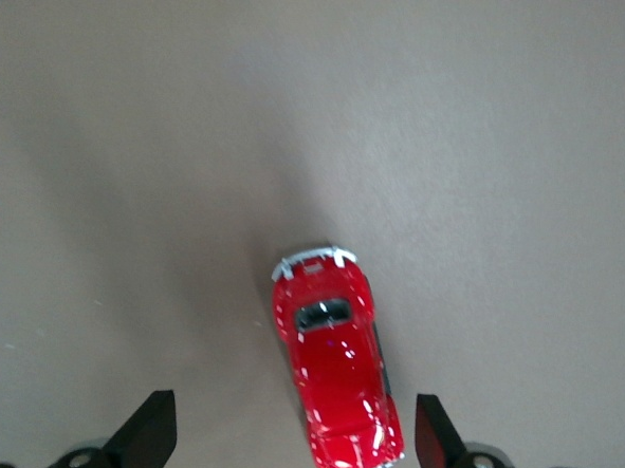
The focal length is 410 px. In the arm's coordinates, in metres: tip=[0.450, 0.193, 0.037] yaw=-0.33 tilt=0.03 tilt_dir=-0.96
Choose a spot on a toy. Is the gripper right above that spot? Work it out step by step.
Toy: pixel (335, 363)
Where the gripper would land: (300, 385)
Gap right in the picture ~ 0.015 m
Gap up in the picture ~ 0.011 m
Picture right, in the arm's axes = (cos(yaw), sin(yaw)) = (cos(-0.33), sin(-0.33)) = (0.946, -0.324)
Picture up, in the arm's axes = (-sin(yaw), cos(yaw)) = (0.324, 0.946)
Move = gap right * picture right + gap up * picture up = 0.015 * (0.946, -0.324) + 0.011 * (0.324, 0.946) = (0.018, 0.006) m
Target = tip + move = (0.450, 0.193) + (0.018, 0.006) = (0.468, 0.199) m
Distance to move = sqrt(0.018**2 + 0.006**2) = 0.019 m
Lined up (within 0.02 m)? 0.019 < 0.02, so yes
